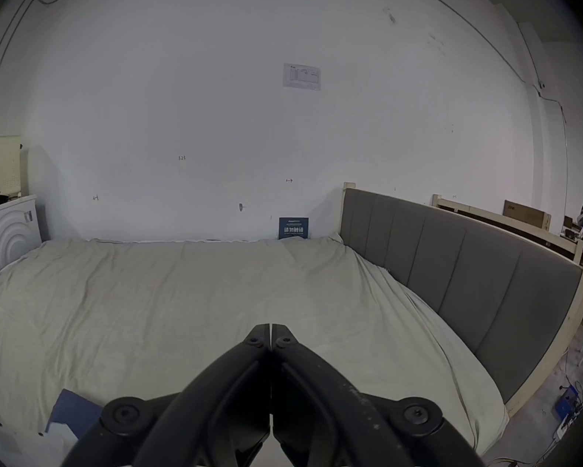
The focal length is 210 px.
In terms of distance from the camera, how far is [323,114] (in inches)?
43.34

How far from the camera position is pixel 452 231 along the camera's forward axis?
0.450 m

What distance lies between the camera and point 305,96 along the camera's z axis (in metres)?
1.052

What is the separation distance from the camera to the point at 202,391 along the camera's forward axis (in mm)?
51

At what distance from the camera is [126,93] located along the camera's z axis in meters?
0.804

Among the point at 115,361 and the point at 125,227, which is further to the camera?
the point at 125,227

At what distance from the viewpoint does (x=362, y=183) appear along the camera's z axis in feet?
4.149

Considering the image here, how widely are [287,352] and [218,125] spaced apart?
119.5 cm

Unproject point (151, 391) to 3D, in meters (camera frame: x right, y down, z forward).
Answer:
(-0.254, 0.298, 0.257)

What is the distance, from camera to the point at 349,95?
1092 millimetres

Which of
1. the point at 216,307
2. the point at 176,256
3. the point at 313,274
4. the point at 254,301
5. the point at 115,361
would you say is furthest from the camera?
the point at 176,256

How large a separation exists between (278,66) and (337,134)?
1.763 feet

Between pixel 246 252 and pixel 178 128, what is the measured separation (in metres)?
0.794

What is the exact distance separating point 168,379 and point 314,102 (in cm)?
135.6

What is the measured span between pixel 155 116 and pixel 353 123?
3.874ft

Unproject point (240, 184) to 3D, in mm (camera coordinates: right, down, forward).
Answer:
(-279, -273, 1125)

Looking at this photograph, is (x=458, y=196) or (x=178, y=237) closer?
(x=178, y=237)

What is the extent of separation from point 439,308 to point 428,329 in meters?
0.072

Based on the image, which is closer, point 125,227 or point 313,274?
point 313,274

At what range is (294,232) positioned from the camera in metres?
1.263

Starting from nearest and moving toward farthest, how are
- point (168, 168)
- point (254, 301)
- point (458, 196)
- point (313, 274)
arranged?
point (254, 301) → point (313, 274) → point (168, 168) → point (458, 196)

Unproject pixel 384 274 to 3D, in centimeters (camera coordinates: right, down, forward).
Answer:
(33.4, 14.4, 70.0)

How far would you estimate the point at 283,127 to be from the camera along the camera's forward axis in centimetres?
108.2
